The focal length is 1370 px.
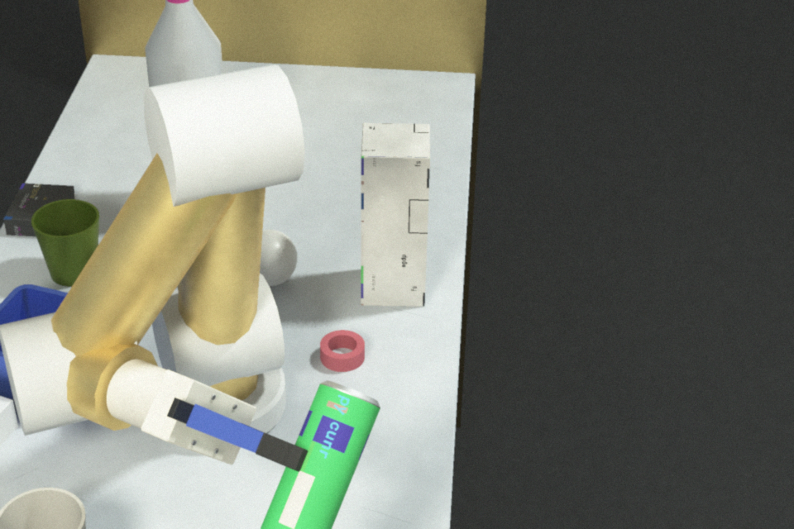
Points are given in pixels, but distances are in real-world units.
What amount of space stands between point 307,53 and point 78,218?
0.55 metres

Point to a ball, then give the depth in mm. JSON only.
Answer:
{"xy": [277, 257], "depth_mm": 1573}

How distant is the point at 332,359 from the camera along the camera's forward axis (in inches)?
58.53

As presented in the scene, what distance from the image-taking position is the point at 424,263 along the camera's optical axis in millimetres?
1551

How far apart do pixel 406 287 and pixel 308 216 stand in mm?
219

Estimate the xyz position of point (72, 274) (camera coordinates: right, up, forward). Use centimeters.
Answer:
(-37.9, -1.2, 159.5)

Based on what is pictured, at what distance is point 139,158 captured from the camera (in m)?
1.83

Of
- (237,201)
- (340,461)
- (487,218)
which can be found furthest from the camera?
(487,218)

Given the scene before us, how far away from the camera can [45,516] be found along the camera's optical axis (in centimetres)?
120.6

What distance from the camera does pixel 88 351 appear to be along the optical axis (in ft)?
3.94

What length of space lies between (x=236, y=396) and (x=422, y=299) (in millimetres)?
285

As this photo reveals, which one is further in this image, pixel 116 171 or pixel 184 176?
pixel 116 171

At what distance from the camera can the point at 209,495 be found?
4.412 ft

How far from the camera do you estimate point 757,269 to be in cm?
287.0

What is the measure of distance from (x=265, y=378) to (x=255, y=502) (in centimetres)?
14.8

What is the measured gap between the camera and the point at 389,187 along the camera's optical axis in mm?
1489

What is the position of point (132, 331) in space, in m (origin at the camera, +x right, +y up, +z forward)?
(-0.233, -0.059, 1.204)
